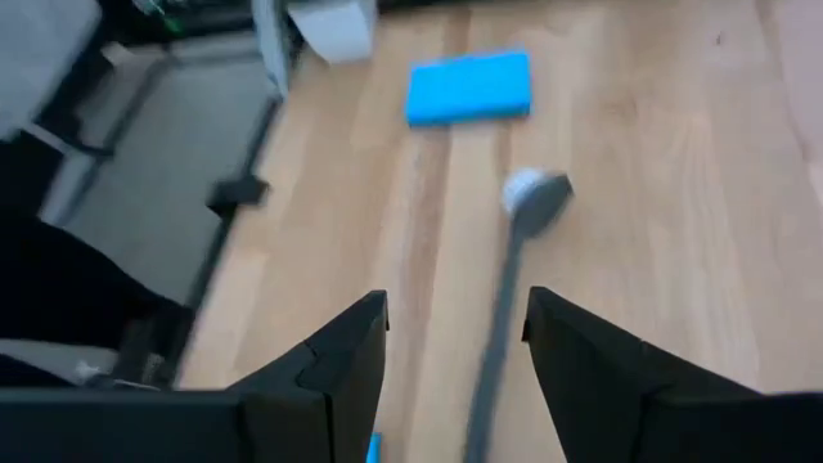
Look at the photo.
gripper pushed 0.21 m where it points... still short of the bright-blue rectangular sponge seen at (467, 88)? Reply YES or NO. YES
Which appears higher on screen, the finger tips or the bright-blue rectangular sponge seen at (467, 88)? the bright-blue rectangular sponge seen at (467, 88)
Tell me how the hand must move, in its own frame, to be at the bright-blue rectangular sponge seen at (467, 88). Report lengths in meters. 0.035 m right, 0.048 m up, 0.274 m forward
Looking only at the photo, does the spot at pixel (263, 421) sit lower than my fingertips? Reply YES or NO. YES
